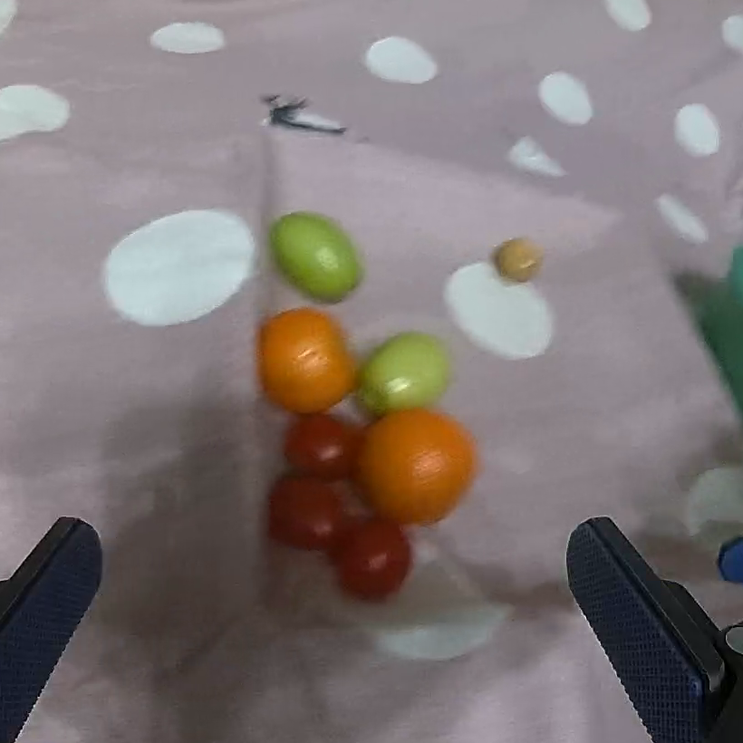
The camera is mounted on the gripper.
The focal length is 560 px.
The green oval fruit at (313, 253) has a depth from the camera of 26.2 cm.
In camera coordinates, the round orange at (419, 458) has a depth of 19.3 cm.
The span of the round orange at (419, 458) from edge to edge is 4.4 cm.
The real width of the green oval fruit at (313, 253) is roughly 4.9 cm.
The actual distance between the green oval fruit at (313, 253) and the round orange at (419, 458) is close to 11.7 cm.
